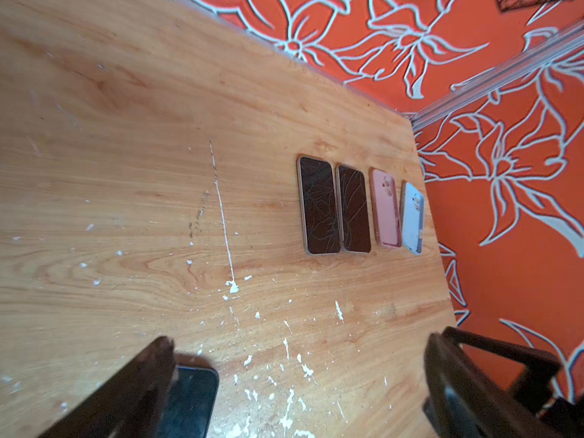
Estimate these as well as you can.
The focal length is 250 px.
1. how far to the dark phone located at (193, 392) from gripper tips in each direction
left: 9.5 centimeters; down: 16.8 centimeters; forward: 7.9 centimeters
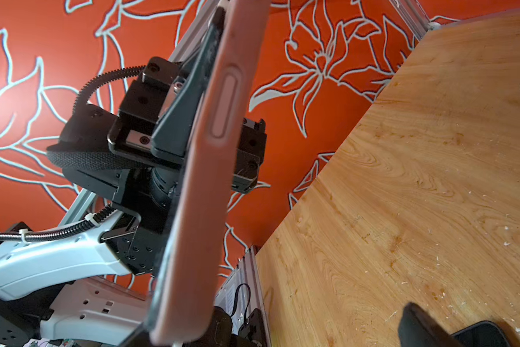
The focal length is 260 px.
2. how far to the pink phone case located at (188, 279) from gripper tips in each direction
left: 1.9 centimeters; up: 4.4 centimeters; back: 2.3 centimeters
